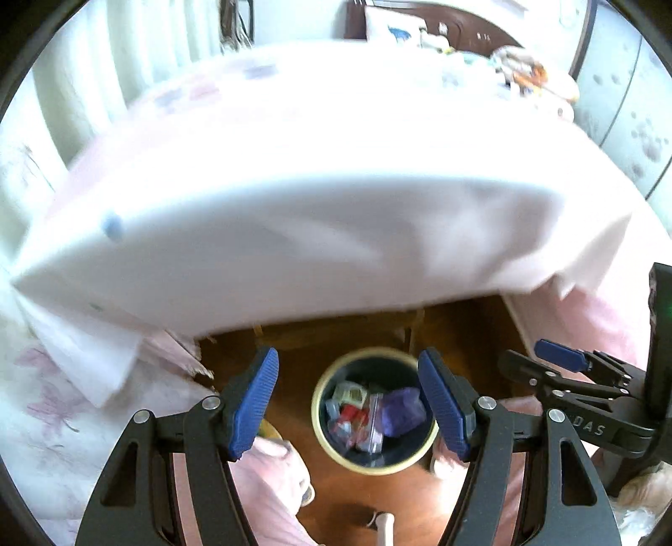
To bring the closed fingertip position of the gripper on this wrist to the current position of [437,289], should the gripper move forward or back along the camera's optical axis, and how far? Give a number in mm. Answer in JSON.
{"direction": "forward", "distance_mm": 63}

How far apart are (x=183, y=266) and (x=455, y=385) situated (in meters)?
0.137

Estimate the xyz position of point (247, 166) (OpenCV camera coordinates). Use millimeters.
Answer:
(-47, -57, 107)

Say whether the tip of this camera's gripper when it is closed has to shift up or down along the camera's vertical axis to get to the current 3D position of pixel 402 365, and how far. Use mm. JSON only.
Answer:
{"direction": "down", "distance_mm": 120}

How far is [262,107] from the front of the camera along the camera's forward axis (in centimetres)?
14.6

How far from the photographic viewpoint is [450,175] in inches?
4.46

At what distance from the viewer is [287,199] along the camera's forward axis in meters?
0.102

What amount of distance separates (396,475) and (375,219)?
0.689 metres

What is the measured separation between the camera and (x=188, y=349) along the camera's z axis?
540mm

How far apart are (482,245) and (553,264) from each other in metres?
0.144

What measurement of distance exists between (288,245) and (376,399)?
1.665ft

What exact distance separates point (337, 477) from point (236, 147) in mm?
702

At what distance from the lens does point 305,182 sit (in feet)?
0.335

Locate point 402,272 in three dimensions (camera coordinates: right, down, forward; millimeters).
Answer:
(35, -9, 162)

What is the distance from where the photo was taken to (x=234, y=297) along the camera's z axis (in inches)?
5.97

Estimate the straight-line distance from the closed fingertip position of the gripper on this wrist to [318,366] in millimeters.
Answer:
587

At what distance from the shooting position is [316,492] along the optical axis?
19.81 inches

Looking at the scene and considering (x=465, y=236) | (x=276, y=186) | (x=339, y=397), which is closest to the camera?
(x=276, y=186)

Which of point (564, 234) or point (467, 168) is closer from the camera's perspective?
point (467, 168)

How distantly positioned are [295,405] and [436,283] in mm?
578

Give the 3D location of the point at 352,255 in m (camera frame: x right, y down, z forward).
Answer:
(0.003, -0.016, 0.137)

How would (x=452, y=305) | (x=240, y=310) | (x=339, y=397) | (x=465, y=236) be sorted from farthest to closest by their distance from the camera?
(x=452, y=305)
(x=339, y=397)
(x=240, y=310)
(x=465, y=236)

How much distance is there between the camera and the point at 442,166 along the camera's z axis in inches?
4.55

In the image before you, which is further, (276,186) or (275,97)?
(275,97)

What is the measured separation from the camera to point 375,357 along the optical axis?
1.571 feet

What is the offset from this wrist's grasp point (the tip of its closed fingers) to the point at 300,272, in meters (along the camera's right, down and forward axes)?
(-0.026, -0.042, 0.011)
